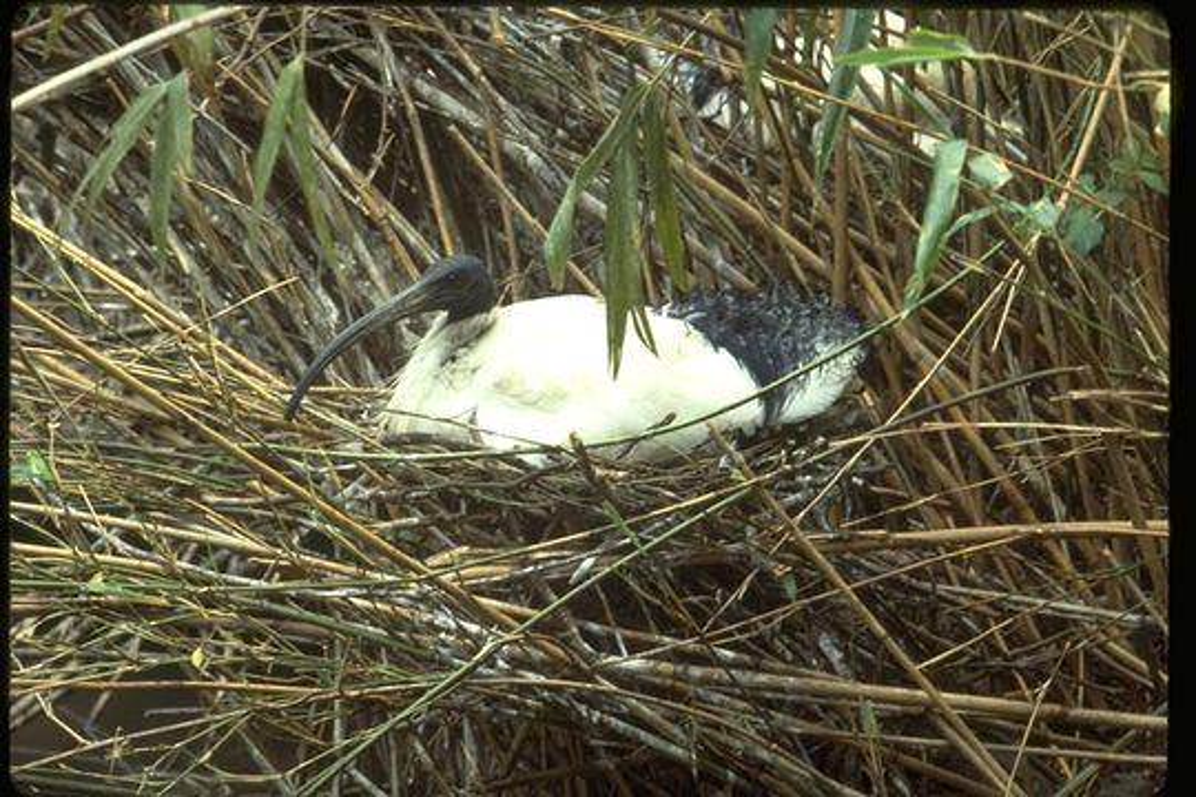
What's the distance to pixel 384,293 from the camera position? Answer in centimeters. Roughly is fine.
Around 292 cm.
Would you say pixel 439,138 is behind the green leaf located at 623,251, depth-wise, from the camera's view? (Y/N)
Y
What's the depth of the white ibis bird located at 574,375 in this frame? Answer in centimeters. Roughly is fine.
Somewhere near 286 cm.
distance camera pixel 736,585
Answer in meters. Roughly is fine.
2.75 m.
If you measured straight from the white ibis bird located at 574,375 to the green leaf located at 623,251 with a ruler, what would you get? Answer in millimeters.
It comes to 362 mm.
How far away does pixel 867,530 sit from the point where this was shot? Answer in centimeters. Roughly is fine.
Roughly 278 cm.
